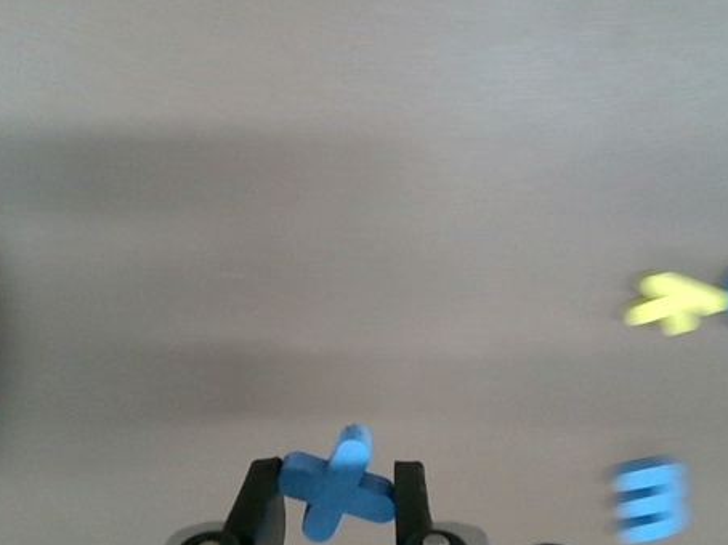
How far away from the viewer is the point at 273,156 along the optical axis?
23.5 centimetres

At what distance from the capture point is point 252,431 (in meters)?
0.26

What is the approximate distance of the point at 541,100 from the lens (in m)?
0.23

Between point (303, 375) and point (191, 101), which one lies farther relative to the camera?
point (303, 375)

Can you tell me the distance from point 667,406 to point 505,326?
82 millimetres

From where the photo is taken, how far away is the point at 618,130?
0.769 ft

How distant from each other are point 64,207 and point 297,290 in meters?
0.09

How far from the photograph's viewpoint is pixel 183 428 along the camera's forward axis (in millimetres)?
262

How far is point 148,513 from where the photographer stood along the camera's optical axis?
272mm

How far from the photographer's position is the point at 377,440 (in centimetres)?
26.5

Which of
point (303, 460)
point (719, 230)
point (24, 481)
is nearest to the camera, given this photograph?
point (303, 460)

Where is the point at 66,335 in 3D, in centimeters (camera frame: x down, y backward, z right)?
(2.6, -25.1, -12.0)

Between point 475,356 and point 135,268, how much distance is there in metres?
0.14

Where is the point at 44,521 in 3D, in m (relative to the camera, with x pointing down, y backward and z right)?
(0.109, -0.272, -0.140)

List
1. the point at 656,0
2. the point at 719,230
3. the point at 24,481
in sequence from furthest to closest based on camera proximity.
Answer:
the point at 24,481 > the point at 719,230 > the point at 656,0

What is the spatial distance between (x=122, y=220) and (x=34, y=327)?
59mm

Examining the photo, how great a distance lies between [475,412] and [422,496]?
0.13 m

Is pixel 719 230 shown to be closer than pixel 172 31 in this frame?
No

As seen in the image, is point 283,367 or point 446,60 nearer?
point 446,60

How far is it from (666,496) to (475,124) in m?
0.18

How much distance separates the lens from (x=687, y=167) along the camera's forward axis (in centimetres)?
23.8

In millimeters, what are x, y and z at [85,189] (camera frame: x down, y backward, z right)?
(-31, -237, -106)

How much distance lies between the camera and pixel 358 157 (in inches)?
9.28
